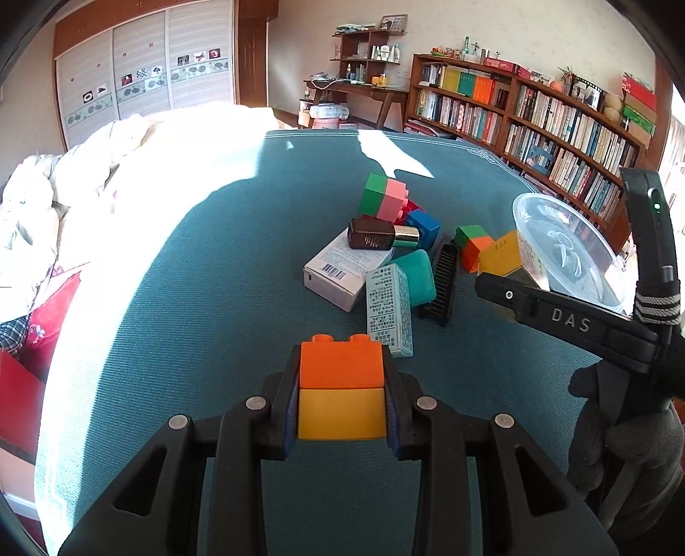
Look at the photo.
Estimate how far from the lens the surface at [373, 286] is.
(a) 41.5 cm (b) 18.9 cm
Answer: (b) 18.9 cm
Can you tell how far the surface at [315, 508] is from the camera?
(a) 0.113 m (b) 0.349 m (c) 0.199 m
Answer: (a) 0.113 m
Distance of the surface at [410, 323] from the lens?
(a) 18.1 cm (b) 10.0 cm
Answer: (a) 18.1 cm
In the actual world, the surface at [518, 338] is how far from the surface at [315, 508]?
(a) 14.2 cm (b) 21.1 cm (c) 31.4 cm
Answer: (b) 21.1 cm
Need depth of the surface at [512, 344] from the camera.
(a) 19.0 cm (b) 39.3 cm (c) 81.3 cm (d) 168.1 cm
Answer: (a) 19.0 cm
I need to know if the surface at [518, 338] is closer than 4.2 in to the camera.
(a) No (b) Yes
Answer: (a) No
